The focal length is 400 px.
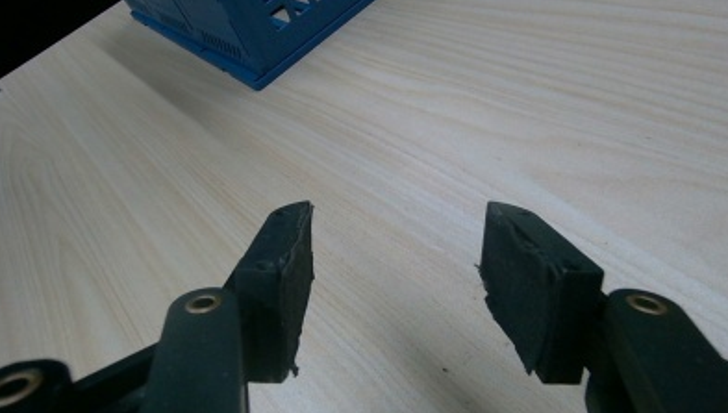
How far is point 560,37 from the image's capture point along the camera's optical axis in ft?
0.704

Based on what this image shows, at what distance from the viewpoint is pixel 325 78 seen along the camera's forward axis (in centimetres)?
25.1

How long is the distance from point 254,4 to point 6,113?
283mm

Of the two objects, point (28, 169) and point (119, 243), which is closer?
point (119, 243)

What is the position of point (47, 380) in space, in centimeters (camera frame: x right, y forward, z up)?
(-4.4, 5.6, -2.4)

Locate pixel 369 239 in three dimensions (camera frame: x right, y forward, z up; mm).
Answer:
(2, 174, -14)

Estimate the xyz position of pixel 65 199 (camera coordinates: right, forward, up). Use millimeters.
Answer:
(-190, 253, 5)

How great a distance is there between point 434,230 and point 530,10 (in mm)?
158

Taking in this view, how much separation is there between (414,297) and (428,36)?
17.0cm

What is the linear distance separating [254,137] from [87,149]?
138 mm

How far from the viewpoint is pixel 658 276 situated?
0.134 metres

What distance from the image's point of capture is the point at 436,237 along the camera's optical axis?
16.6cm

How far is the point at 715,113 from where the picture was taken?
163 millimetres

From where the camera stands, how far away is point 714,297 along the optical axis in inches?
4.98

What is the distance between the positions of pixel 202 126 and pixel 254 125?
0.131ft

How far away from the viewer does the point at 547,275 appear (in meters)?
0.068

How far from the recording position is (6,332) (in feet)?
0.657

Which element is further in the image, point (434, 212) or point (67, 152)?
point (67, 152)

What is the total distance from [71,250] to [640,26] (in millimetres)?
326

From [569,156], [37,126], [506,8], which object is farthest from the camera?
[37,126]

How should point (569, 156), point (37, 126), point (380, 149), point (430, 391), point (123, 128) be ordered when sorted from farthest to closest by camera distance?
point (37, 126), point (123, 128), point (380, 149), point (569, 156), point (430, 391)

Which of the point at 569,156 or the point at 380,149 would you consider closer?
the point at 569,156

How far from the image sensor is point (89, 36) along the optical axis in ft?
1.350
